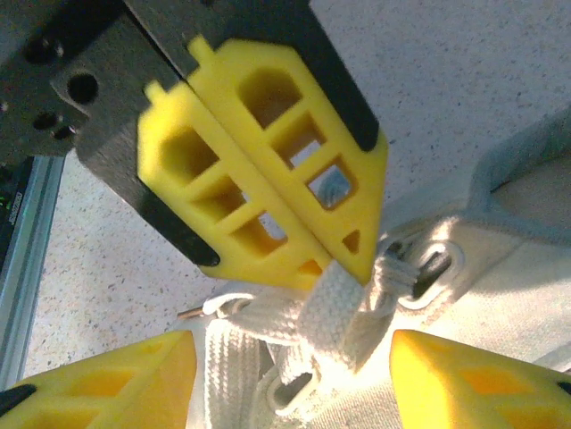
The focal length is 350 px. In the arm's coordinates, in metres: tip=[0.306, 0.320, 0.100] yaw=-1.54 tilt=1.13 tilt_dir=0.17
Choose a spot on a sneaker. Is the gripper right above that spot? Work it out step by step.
Sneaker: at (473, 268)
Going straight down, the gripper lands at: (292, 348)
Error right in the image: about 0.052 m
Error up in the image: about 0.019 m
Image right, in the arm's axes = (cos(yaw), sin(yaw)) = (cos(-1.54), sin(-1.54)) = (0.031, -1.000)
Image up, in the arm's axes = (-sin(yaw), cos(yaw)) = (1.000, 0.031)
Move = error right * image right + error up * image up = 0.052 * (0.031, -1.000) + 0.019 * (1.000, 0.031) = (0.021, -0.051) m
New position = tip + move = (0.306, 0.320) + (0.021, -0.051) = (0.327, 0.269) m
Length of the move = sqrt(0.021^2 + (-0.051)^2) = 0.055 m
Lined up (within 0.02 m)? 0.055 >= 0.02, so no
